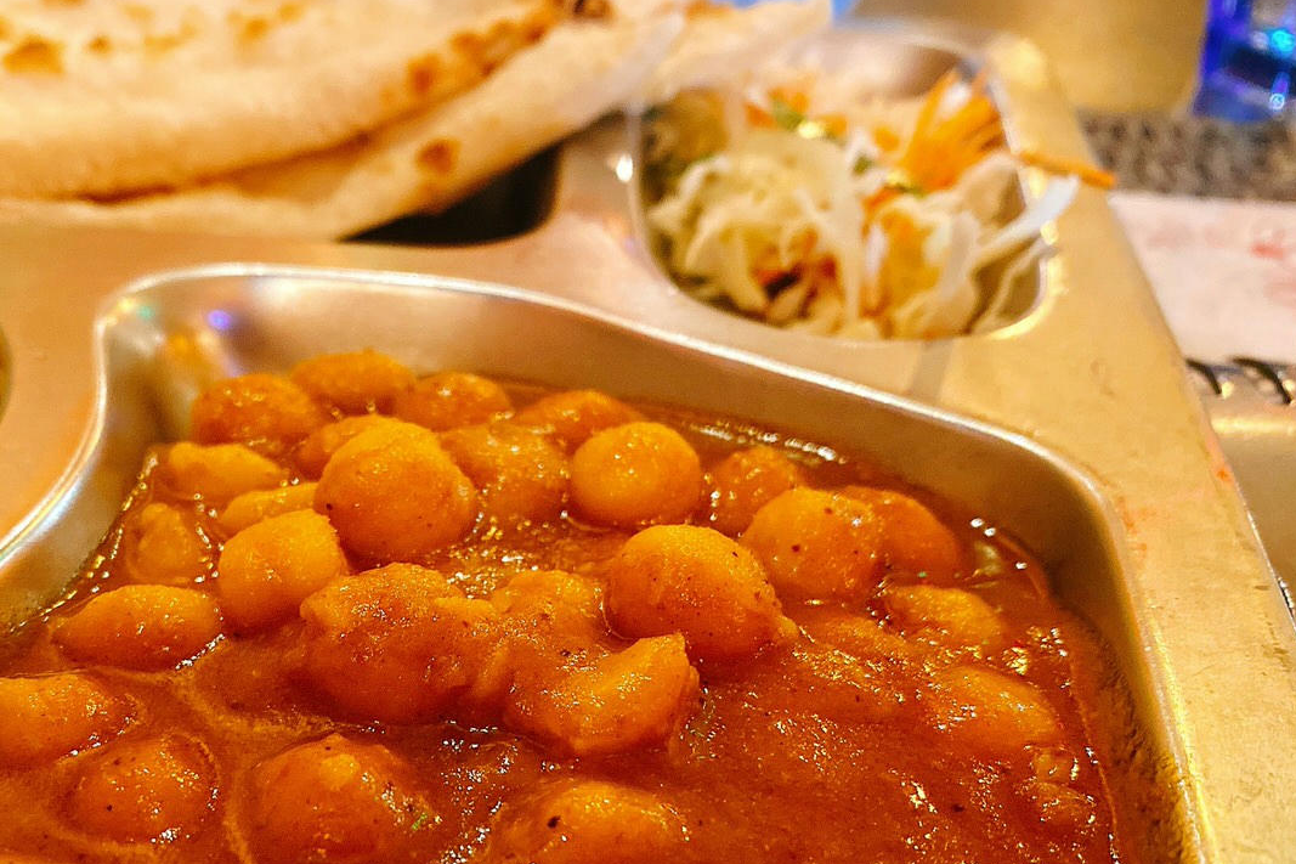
* **camera depth of the chickpea at pixel (401, 645) (cm):** 11.4
* **camera depth of the chickpea curry at pixel (511, 811) (cm):** 10.9
* **camera depth of the shredded cabbage salad at pixel (853, 208) (cm):** 18.4
* **camera depth of pixel (1181, 592) (cm):** 12.4
* **camera depth of pixel (656, 720) (cm):** 11.2
* **camera depth of pixel (1241, 46) (cm):** 27.1
* **distance between the chickpea at pixel (401, 645) and the shredded cabbage salad at pixel (853, 208) (cm):** 10.1
